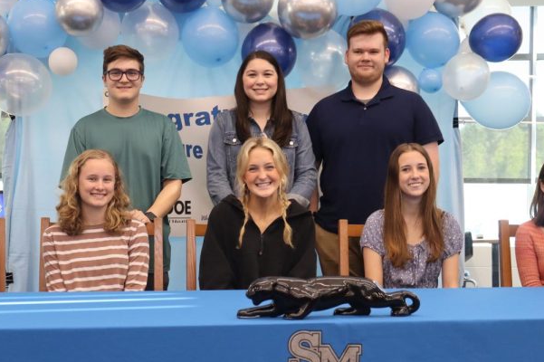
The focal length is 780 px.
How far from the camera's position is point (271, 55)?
315 centimetres

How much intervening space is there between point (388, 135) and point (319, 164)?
0.35m

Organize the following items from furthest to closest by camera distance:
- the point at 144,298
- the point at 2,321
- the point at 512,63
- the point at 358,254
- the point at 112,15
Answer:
the point at 512,63, the point at 112,15, the point at 358,254, the point at 144,298, the point at 2,321

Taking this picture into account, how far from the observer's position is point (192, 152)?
3.73 metres

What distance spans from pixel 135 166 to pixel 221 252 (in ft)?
2.54

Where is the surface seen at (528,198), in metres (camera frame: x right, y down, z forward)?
(1.55, 0.11, 4.80)

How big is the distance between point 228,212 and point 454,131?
1782mm

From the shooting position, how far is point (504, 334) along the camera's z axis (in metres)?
1.43

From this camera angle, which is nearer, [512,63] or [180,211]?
[180,211]

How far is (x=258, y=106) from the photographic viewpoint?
316 centimetres

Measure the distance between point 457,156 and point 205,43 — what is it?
4.65 feet

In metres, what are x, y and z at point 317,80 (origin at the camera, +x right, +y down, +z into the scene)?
(0.20, -0.45, 3.58)

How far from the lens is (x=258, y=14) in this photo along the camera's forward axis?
332cm

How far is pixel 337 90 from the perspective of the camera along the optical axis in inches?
150

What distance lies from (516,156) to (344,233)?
254cm

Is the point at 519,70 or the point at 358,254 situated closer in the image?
the point at 358,254

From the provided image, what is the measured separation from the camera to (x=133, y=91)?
3.05 m

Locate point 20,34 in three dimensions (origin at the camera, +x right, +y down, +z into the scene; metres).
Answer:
(-1.04, -0.60, 3.22)

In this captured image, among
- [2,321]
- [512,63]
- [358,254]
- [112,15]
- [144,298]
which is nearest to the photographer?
[2,321]

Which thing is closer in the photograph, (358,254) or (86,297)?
(86,297)

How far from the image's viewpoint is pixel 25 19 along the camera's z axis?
10.5 feet

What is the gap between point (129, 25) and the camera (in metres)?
3.37

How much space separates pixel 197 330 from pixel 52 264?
1232 mm
